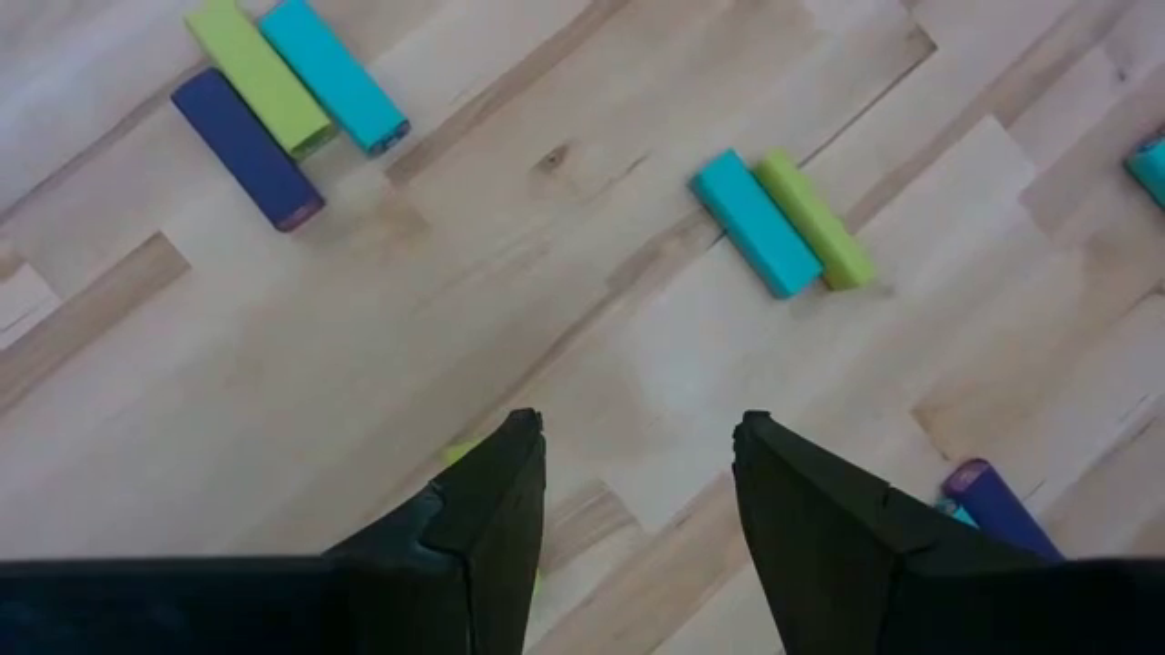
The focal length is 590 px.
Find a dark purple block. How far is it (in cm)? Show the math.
Position in the image: (264, 170)
Edges: (191, 80), (304, 220)
Size in the image = √((304 − 191)² + (220 − 80)²) = 180 px
True size ≈ 7.9 cm
Distance = focal length × true size ÷ size in the image = 590 × 7.9 ÷ 180 = 25.9 cm
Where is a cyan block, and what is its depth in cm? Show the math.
Position in the image: (725, 188)
Edges: (708, 164), (805, 287)
Size in the image = √((805 − 708)² + (287 − 164)²) = 157 px
True size ≈ 7.6 cm
Distance = focal length × true size ÷ size in the image = 590 × 7.6 ÷ 157 = 28.6 cm
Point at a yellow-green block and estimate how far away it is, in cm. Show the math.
Position in the image: (850, 272)
Edges: (770, 154), (859, 287)
Size in the image = √((859 − 770)² + (287 − 154)²) = 160 px
True size ≈ 7.6 cm
Distance = focal length × true size ÷ size in the image = 590 × 7.6 ÷ 160 = 28.0 cm
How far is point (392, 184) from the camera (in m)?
0.283
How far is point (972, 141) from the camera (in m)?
0.312
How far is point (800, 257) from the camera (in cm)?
28.5
